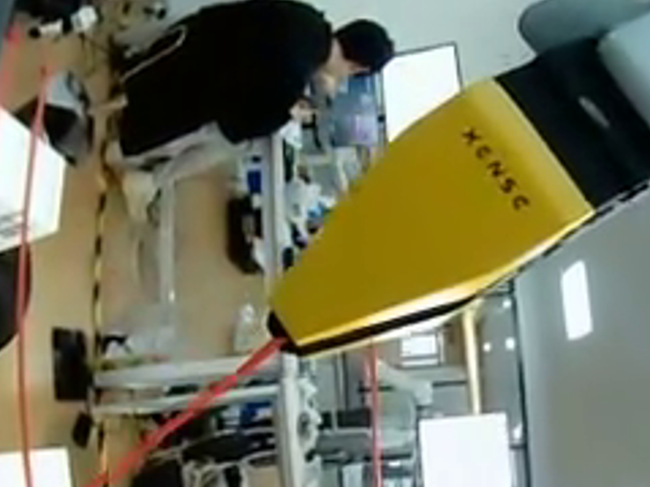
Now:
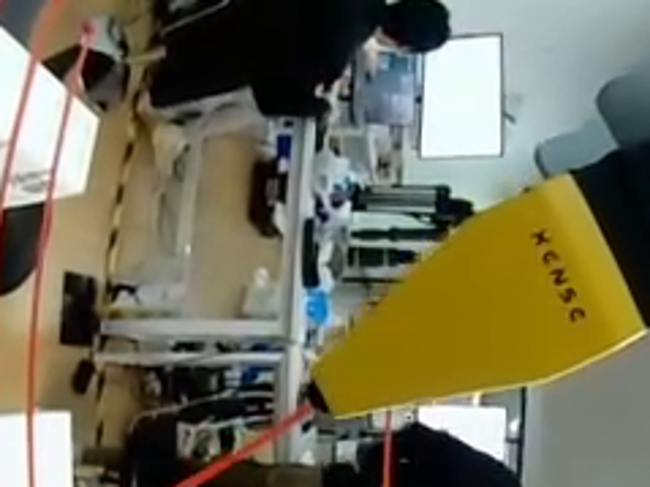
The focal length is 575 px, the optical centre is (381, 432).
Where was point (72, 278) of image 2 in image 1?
[60, 334]
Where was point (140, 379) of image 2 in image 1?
[139, 427]
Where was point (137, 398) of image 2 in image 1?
[138, 446]
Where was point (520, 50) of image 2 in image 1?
[474, 56]
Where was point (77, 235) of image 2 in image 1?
[60, 291]
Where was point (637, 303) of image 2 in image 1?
[579, 186]
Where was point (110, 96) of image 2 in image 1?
[77, 150]
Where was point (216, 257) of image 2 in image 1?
[200, 299]
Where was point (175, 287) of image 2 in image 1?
[163, 332]
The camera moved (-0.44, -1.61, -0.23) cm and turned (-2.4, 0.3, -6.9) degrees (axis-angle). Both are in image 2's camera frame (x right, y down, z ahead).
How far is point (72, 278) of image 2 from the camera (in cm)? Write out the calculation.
Match in image 1: (60, 334)
Lens distortion: too large to triangulate
Depth ≈ 163.1 cm
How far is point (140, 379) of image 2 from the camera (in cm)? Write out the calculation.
Match in image 1: (139, 427)
Lens distortion: too large to triangulate
Depth ≈ 221.4 cm
